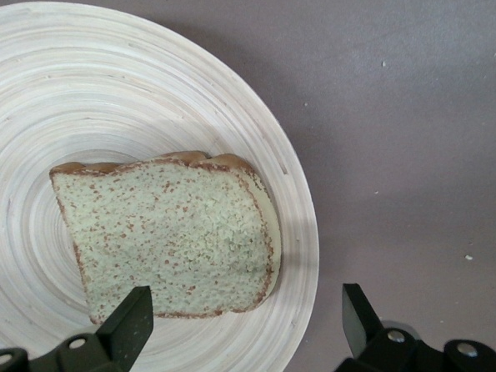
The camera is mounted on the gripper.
The plate seen at x=102, y=84 is fixed in place; which horizontal direction should the bread be shifted to reach it?
=> left
In the image, does the bread appear up or down from the plate seen at x=102, y=84?
=> down
Does a 2 cm forward stroke of the gripper leave the fingertips short of the plate seen at x=102, y=84? Write 1 for yes and 0 for no.
=> 1
